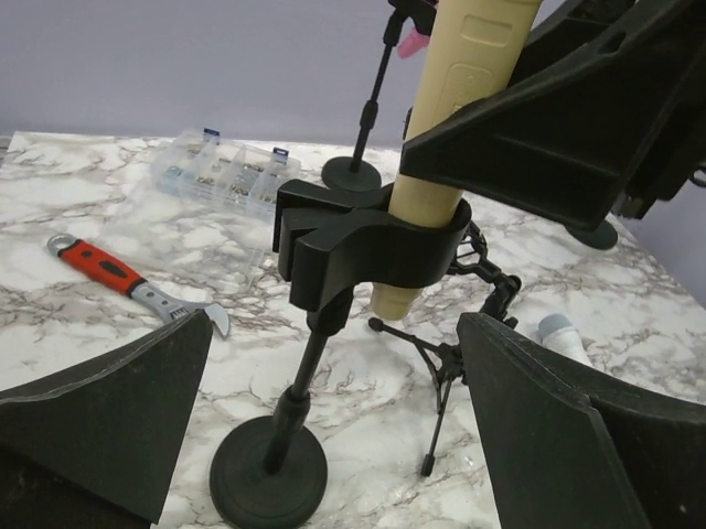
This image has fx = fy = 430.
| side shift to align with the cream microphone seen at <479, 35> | 5.1 cm to the right |
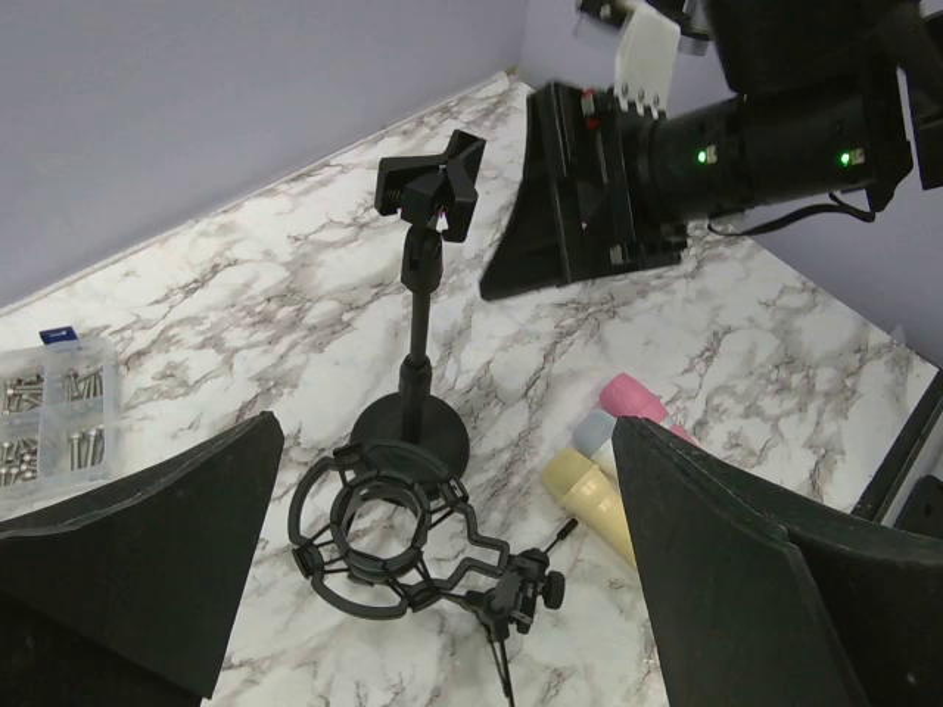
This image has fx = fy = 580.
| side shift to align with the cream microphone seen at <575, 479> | 9.2 cm to the right |
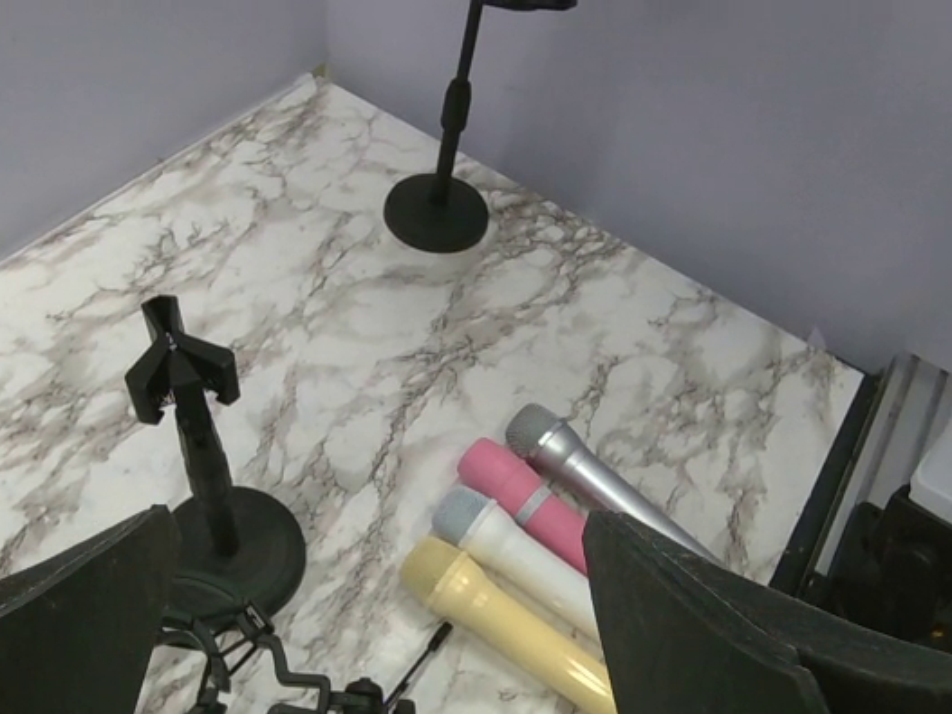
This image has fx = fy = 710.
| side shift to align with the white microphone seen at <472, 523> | 4.7 cm to the right |
